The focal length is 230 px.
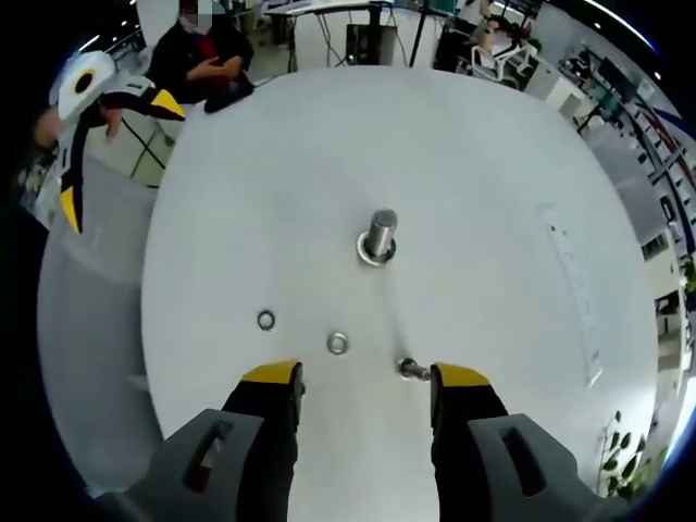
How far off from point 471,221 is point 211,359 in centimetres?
32.1

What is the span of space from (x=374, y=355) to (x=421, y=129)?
316 mm

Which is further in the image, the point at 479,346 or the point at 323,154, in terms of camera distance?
the point at 323,154

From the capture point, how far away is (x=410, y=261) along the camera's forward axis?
0.23 meters

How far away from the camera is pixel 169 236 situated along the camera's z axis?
22.4cm

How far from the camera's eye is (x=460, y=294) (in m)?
0.22

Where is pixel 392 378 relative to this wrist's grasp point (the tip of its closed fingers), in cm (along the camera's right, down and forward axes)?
(2.8, 3.9, 6.2)

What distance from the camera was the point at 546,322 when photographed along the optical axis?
20.7 cm

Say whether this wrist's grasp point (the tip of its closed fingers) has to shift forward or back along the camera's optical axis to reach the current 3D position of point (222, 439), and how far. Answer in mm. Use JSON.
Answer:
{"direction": "back", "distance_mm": 79}

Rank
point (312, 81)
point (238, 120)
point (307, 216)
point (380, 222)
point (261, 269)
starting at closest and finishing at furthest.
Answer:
point (380, 222), point (261, 269), point (307, 216), point (238, 120), point (312, 81)

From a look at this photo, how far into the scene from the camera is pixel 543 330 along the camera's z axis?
0.20 metres

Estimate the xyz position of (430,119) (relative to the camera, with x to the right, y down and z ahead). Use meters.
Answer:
(0.122, -0.243, 0.312)

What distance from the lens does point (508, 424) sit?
0.152 ft

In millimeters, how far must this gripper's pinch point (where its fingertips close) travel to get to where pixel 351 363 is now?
70

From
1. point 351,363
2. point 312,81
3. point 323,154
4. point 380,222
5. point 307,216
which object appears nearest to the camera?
point 380,222

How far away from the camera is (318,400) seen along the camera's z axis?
0.18 m

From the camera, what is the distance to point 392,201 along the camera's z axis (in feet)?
0.81

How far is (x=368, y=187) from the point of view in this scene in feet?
0.83

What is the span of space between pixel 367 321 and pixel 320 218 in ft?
0.38

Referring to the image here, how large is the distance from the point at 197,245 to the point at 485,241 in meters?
0.34

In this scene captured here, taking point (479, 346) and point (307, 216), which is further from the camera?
point (307, 216)

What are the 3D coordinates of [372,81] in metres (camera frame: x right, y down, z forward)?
(0.032, -0.372, 0.353)

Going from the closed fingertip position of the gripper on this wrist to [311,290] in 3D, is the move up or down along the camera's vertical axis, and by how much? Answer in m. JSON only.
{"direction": "up", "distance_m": 0.039}

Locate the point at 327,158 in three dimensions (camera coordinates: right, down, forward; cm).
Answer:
(-3.6, -13.6, 26.7)

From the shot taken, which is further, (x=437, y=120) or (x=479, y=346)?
(x=437, y=120)

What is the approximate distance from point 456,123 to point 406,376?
15.32 inches

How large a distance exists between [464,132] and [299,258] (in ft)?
1.09
